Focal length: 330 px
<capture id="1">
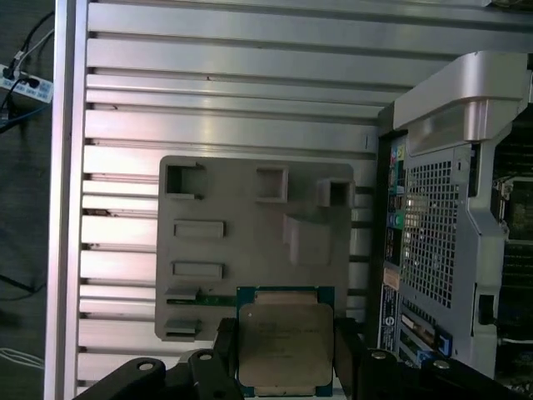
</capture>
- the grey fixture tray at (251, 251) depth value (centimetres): 37
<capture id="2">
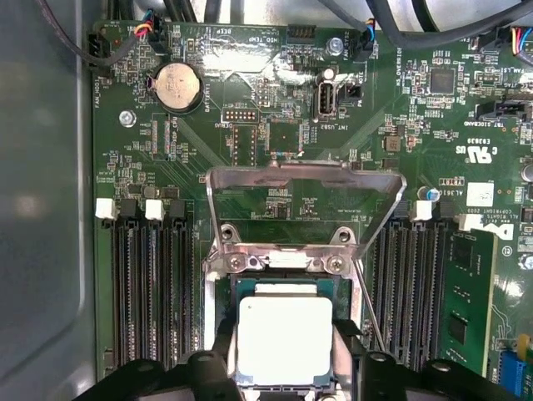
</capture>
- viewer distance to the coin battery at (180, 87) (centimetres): 15
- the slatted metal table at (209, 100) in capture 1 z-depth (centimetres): 37
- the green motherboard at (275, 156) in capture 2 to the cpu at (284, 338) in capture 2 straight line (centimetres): 8
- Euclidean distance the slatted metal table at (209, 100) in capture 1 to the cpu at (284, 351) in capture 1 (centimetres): 30
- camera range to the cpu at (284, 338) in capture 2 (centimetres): 15
